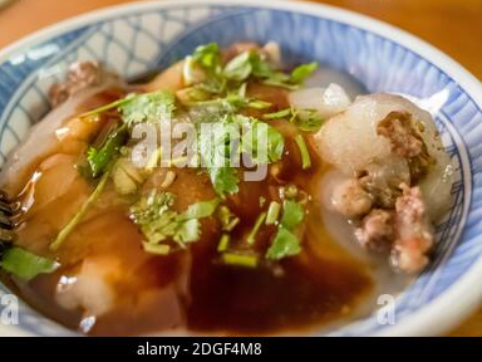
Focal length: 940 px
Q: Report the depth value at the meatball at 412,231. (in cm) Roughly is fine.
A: around 27cm
